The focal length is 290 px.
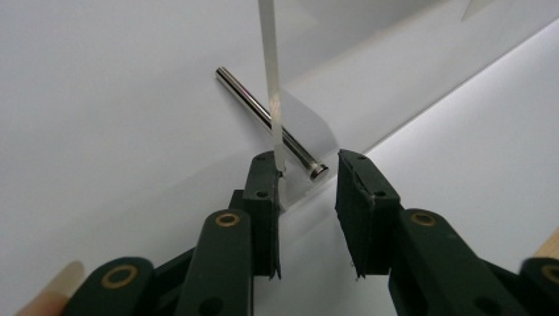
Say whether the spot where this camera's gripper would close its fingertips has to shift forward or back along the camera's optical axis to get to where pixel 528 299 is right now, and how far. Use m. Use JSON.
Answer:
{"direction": "back", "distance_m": 0.055}

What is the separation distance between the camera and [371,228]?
75 millimetres

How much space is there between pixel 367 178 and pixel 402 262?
0.025 metres

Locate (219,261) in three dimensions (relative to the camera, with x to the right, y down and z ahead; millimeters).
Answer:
(-12, 21, 58)

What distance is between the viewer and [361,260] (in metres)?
0.081

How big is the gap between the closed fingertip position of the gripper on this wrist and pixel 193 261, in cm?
6.3

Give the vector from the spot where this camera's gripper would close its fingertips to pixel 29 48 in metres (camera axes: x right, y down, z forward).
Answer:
(-0.134, -0.061, 0.028)

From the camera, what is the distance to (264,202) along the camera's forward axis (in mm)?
76

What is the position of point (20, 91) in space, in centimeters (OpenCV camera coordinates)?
(-11.8, -3.0, 13.0)

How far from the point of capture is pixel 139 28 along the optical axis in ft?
0.505

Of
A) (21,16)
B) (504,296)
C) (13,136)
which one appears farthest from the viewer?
(21,16)

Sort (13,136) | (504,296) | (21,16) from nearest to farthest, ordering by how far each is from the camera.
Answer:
(504,296) < (13,136) < (21,16)

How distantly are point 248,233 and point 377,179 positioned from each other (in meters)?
0.041

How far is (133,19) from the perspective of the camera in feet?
0.512

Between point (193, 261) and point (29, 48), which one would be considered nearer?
point (193, 261)

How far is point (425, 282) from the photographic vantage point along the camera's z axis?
56 mm

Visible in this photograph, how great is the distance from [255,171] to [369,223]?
0.124ft

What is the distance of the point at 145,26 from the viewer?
155mm

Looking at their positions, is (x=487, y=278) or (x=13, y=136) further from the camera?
(x=13, y=136)

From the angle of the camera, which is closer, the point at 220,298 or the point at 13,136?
the point at 220,298

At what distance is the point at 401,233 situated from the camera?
69 mm

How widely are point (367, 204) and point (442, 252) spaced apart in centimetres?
2.1

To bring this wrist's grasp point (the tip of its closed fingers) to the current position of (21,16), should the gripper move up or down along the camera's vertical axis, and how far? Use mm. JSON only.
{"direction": "up", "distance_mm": 80}

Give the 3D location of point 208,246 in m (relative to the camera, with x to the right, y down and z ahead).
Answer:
(-0.015, 0.019, 0.062)

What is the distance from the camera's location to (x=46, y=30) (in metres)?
0.145

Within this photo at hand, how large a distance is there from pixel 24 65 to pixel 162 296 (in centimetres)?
14.2

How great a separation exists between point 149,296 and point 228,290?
0.019 m
